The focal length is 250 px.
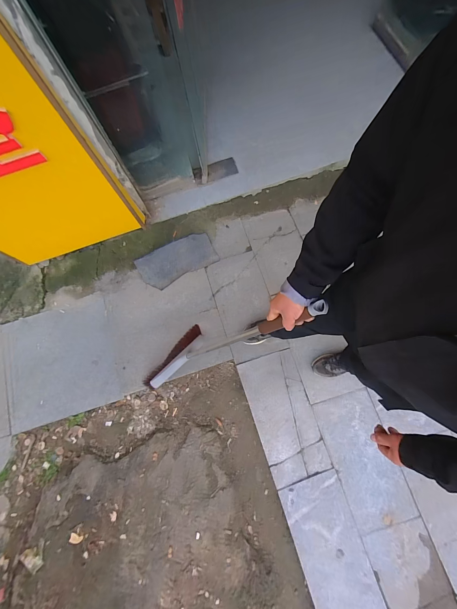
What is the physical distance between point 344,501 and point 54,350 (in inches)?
65.29

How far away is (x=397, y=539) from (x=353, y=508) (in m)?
0.222

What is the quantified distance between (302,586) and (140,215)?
1.968 meters

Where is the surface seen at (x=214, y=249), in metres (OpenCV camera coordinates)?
(-0.084, -0.329, 1.531)

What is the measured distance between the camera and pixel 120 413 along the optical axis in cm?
132.1

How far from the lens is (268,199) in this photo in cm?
157.3

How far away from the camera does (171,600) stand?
1094mm

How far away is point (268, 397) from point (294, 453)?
0.290m

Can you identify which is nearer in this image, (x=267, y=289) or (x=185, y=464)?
(x=185, y=464)

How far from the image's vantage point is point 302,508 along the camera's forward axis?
119.6 centimetres

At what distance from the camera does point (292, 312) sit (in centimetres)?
56.1

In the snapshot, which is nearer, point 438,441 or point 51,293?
point 438,441

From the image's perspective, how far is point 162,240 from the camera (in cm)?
153.7

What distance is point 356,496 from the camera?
48.43 inches

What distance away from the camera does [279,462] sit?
1249 millimetres

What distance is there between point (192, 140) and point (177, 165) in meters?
0.169

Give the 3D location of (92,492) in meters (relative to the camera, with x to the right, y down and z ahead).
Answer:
(-0.648, 0.896, 1.211)

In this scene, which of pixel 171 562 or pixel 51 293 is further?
pixel 51 293

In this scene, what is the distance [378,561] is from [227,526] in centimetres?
70.9

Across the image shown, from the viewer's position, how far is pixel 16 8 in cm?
64.6

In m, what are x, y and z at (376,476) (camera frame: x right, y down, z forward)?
(0.726, 0.848, 1.249)
